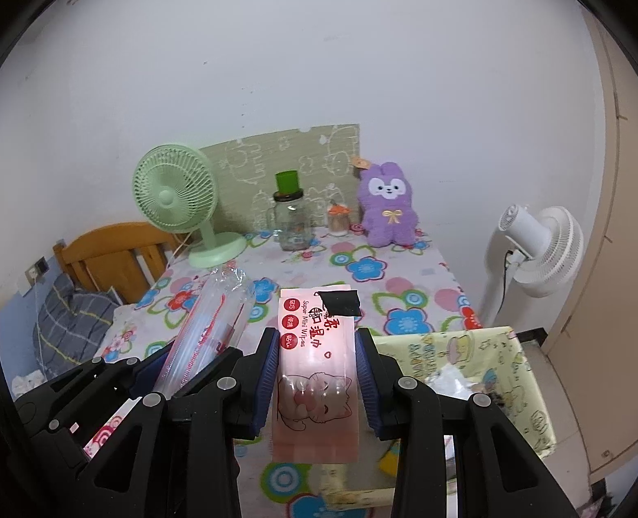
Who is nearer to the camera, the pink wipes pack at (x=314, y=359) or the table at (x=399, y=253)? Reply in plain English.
The pink wipes pack, I think.

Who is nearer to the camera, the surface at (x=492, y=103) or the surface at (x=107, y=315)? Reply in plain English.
The surface at (x=492, y=103), I think.

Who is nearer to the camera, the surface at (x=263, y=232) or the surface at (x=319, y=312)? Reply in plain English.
The surface at (x=319, y=312), I think.

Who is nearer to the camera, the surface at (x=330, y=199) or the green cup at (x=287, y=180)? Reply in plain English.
The green cup at (x=287, y=180), I think.

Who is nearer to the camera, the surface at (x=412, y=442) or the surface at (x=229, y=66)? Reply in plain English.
The surface at (x=412, y=442), I think.

